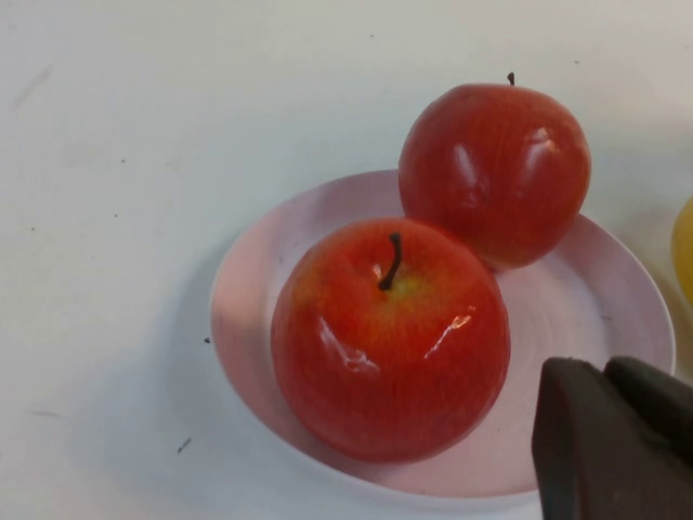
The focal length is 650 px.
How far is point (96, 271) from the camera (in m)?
0.313
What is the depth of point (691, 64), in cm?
46.2
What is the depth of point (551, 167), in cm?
24.7
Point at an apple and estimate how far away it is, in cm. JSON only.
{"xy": [391, 336], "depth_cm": 18.8}
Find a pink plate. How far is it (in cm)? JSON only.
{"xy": [588, 303], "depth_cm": 28.9}
